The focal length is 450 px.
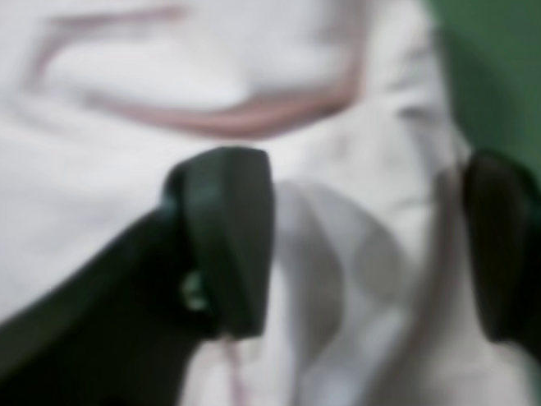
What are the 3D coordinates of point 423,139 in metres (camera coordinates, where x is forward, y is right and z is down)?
(0.105, 0.037, -0.016)

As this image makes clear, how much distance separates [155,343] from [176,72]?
79mm

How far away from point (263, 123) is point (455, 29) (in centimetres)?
6.0

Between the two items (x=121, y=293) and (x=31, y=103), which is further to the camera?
(x=31, y=103)

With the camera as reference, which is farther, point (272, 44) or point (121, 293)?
point (272, 44)

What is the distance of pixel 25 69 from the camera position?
148 millimetres

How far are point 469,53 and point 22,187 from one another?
0.13 m

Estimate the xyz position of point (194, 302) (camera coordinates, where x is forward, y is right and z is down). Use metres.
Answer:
(0.092, -0.014, 0.019)

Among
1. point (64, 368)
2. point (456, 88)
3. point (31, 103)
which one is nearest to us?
point (64, 368)

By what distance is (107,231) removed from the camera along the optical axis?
13.7cm

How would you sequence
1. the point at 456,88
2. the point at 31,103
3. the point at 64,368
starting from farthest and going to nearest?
the point at 31,103 > the point at 456,88 > the point at 64,368

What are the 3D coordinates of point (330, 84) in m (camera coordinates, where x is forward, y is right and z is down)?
(0.119, 0.016, -0.031)

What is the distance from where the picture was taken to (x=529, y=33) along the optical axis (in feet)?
0.37

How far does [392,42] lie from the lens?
117 millimetres

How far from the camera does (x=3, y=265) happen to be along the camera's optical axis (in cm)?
14.7

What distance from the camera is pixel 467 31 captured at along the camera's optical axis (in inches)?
4.71

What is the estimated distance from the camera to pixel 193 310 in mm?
92

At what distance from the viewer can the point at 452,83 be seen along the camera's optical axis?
0.12 meters

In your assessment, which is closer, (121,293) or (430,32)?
(121,293)

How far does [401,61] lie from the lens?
11.5 centimetres

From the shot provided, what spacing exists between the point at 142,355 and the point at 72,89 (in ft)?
0.30

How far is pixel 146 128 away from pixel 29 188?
0.04 meters

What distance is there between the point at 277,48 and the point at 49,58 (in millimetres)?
68
